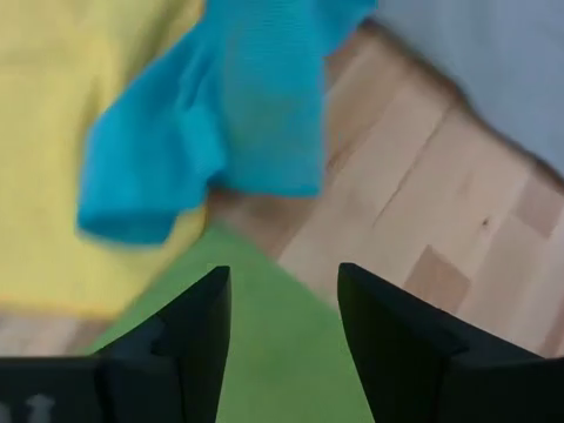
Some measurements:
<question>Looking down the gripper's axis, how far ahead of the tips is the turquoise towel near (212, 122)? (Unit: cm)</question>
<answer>13.4</answer>
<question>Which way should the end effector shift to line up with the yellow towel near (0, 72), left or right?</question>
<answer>left</answer>
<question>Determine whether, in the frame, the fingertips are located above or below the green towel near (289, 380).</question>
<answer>above</answer>
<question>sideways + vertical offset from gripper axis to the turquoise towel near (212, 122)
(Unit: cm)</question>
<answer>3.2 to the left / 3.0 up</answer>
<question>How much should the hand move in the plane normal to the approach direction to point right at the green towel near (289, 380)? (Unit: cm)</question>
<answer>1.7 to the right / 12.9 down</answer>
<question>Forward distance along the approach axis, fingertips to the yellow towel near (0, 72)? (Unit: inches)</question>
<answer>6.8</answer>
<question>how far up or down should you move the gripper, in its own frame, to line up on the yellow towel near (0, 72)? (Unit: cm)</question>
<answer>6.0 up</answer>
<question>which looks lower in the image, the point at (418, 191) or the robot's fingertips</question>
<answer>the robot's fingertips</answer>
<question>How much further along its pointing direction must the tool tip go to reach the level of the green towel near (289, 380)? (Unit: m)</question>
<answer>0.099</answer>
